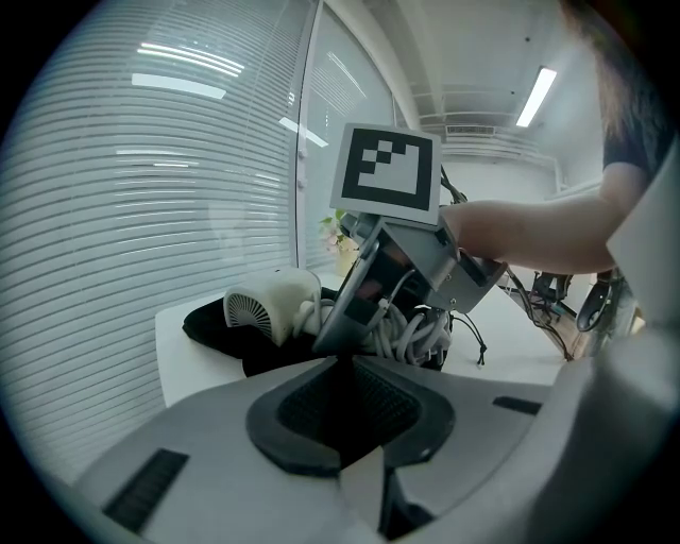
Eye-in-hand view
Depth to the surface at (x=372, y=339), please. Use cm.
12.8 centimeters.

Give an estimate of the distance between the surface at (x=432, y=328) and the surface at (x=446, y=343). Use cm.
3.3 centimeters.

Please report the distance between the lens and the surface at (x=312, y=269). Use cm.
55.6 centimeters.

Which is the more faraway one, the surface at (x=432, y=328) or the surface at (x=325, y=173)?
The surface at (x=325, y=173).

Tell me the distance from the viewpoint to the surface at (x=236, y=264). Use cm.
36.2 centimeters.

